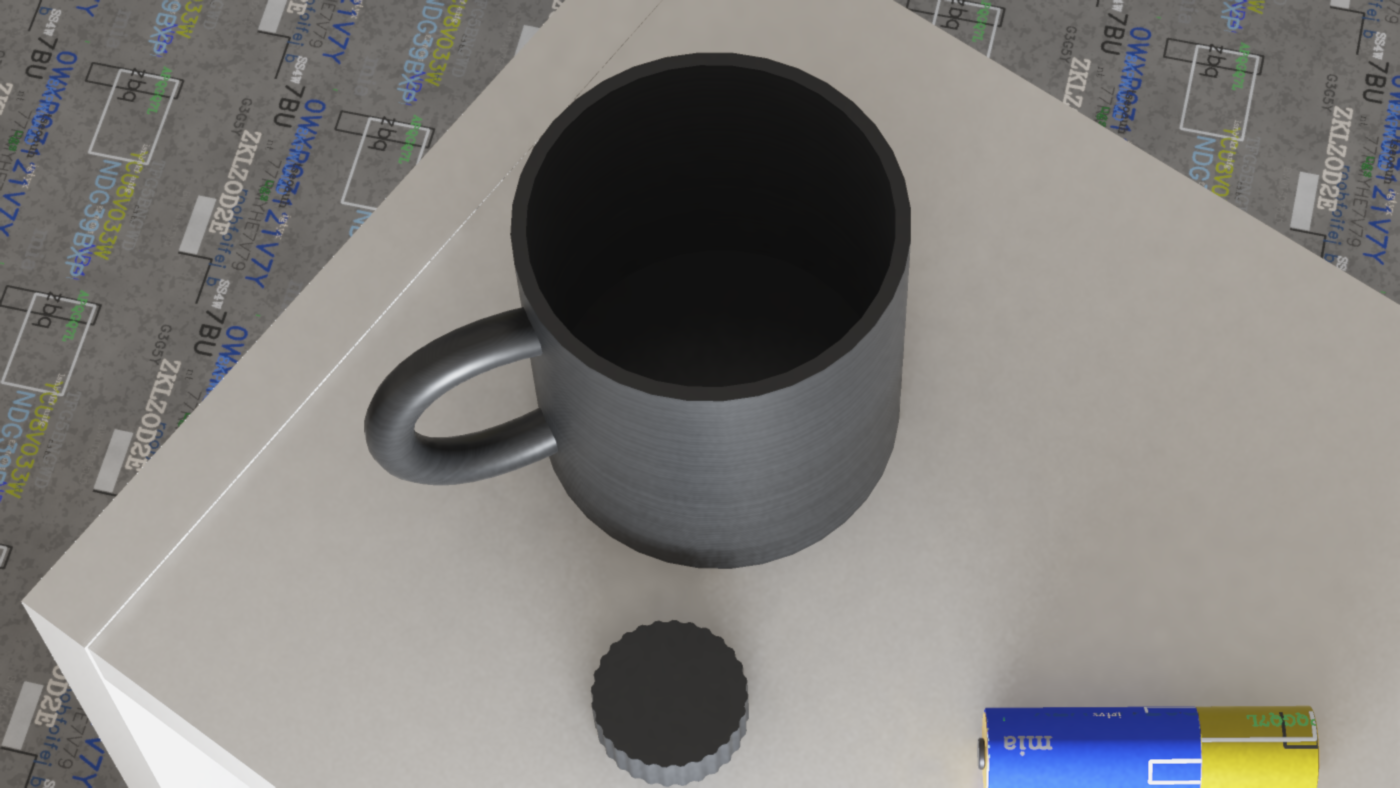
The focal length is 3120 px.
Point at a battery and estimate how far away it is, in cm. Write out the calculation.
Pixel: (1149, 747)
Edge pixels: (977, 746), (1318, 746)
Span in pixels = 1318 - 977 = 341 px
Physical span: about 6.7 cm
Distance = focal length * physical span / span in pixels = 3120 * 6.7 / 341 = 61.3 cm
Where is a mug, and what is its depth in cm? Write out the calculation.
Pixel: (690, 285)
Edge pixels: (599, 527), (746, 55)
Span in pixels = sqrt((746 - 599)^2 + (527 - 55)^2) = 494 px
Physical span: about 10.6 cm
Distance = focal length * physical span / span in pixels = 3120 * 10.6 / 494 = 66.9 cm
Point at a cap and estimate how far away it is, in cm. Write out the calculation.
Pixel: (670, 703)
Edge pixels: (592, 708), (748, 698)
Span in pixels = sqrt((748 - 592)^2 + (708 - 698)^2) = 156 px
Physical span: about 3.1 cm
Distance = focal length * physical span / span in pixels = 3120 * 3.1 / 156 = 62.0 cm
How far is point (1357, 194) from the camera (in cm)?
229.6
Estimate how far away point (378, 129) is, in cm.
234.5
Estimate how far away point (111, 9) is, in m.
2.400
